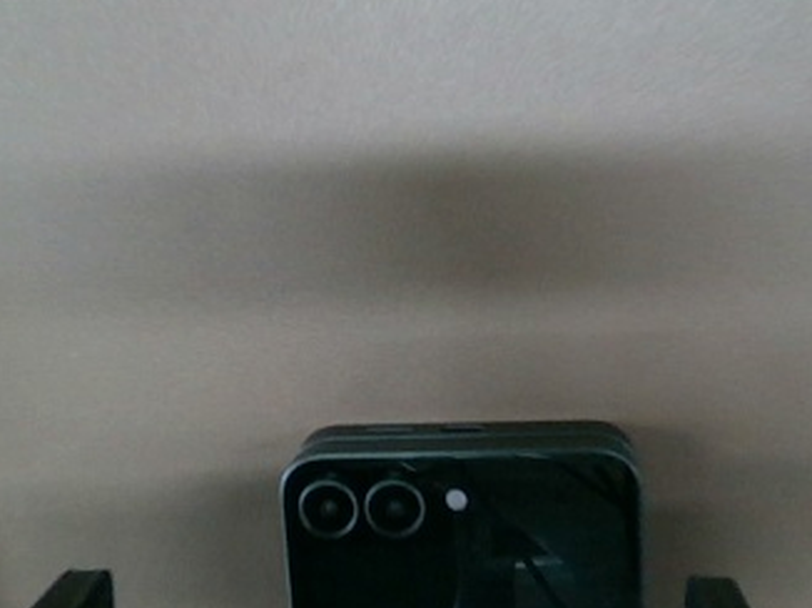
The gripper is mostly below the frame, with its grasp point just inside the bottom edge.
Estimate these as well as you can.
In camera coordinates, the long slim black phone located at (464, 556) has a depth of 18.4 cm.
The lateral offset of the long slim black phone located at (464, 556) from the gripper fingertips is 1.0 cm to the right.
